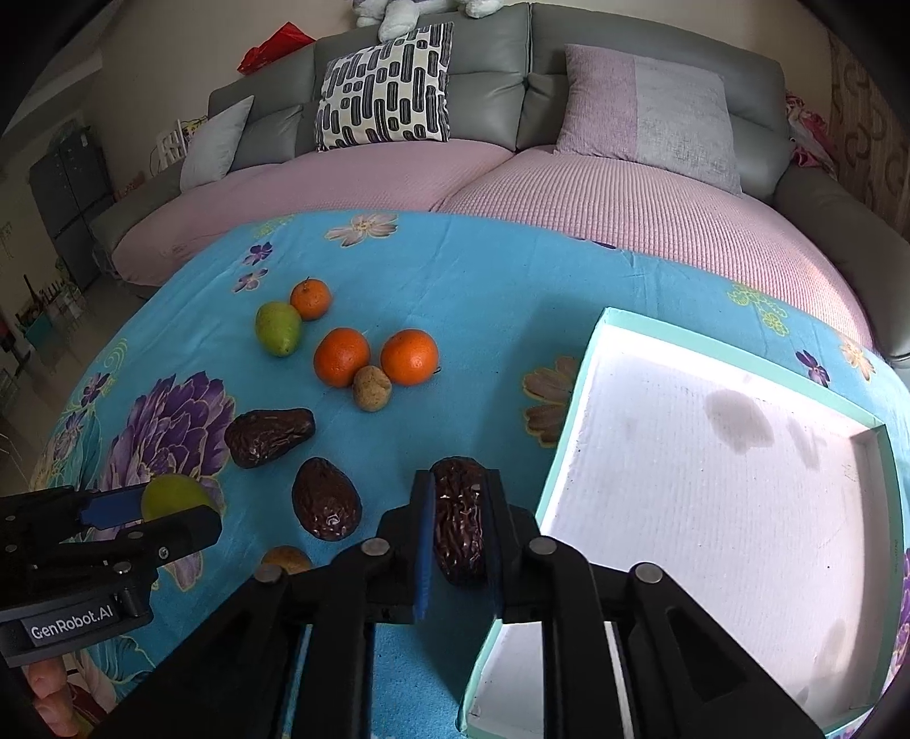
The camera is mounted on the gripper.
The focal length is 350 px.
Q: Which would the camera see as farther away: the small tan fruit at pixel (371, 383) or the dark wrinkled fruit at pixel (257, 437)?
A: the small tan fruit
Q: how wide the small orange at pixel (409, 357) is?
A: 3.5 centimeters
Q: Any idea how wide the small tan fruit at pixel (371, 383) is?
A: 2.3 centimeters
Q: Which sits further from the lens, the wrinkled dark date at pixel (459, 476) or the small orange at pixel (409, 357)?
A: the small orange
Q: In the actual world, the dark wrinkled fruit at pixel (257, 437) is how far from the small tan fruit at pixel (371, 383)?
A: 7.3 centimeters
